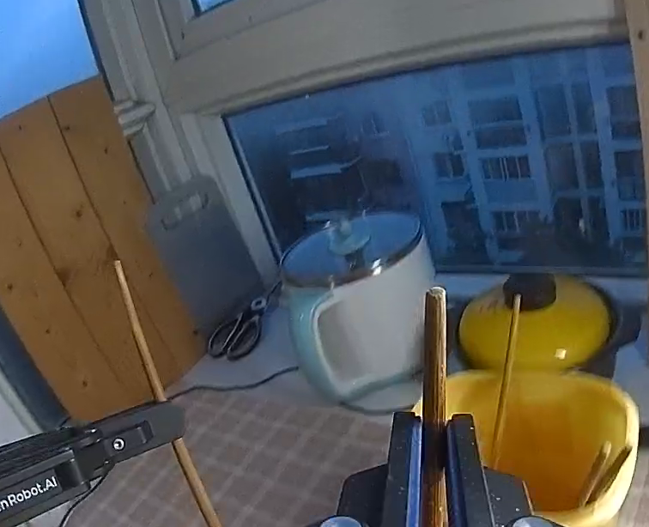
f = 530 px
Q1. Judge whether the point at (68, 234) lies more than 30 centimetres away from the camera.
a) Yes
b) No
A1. a

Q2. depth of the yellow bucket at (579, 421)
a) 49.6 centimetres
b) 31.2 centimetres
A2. b

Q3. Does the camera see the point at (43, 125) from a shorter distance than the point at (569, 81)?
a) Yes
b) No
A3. b

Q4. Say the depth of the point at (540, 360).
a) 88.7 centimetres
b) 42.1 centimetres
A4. b

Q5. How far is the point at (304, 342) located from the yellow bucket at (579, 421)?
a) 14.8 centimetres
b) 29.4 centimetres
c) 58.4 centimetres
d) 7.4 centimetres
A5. b

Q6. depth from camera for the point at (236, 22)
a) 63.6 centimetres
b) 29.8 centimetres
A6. a

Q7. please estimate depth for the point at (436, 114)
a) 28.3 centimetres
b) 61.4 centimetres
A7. b

